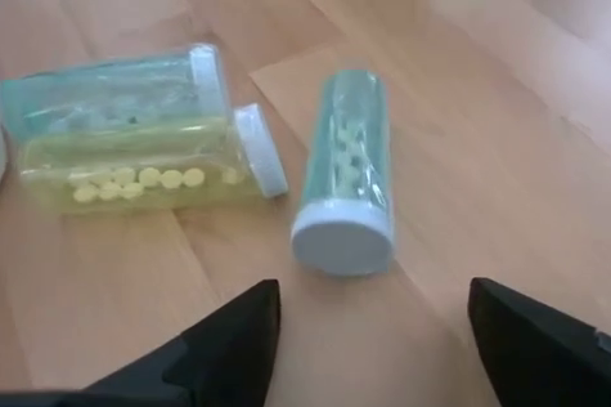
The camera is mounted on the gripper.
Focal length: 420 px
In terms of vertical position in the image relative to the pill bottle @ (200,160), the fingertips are further down.
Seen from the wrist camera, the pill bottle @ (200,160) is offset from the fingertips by 50 millimetres left.
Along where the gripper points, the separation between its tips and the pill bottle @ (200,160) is 18 millimetres.
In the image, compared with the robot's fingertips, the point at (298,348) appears lower.
